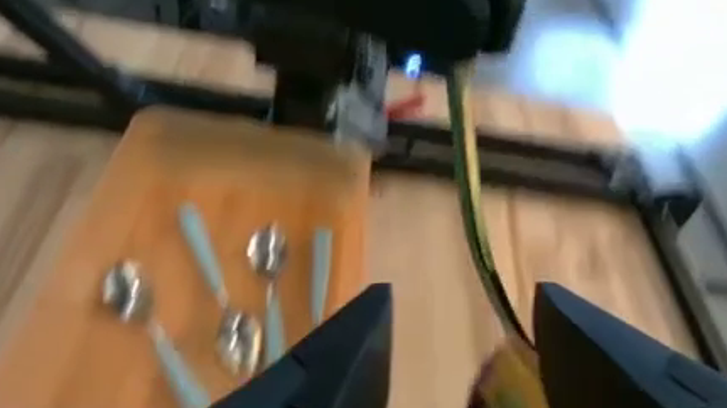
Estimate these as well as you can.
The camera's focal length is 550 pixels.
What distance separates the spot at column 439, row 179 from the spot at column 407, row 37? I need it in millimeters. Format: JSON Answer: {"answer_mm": 467}
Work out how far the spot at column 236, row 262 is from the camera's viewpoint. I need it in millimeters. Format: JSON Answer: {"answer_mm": 445}
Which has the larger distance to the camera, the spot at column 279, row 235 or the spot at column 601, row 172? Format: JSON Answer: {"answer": "spot at column 601, row 172"}
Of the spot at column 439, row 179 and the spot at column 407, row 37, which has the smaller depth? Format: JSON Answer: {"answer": "spot at column 407, row 37"}
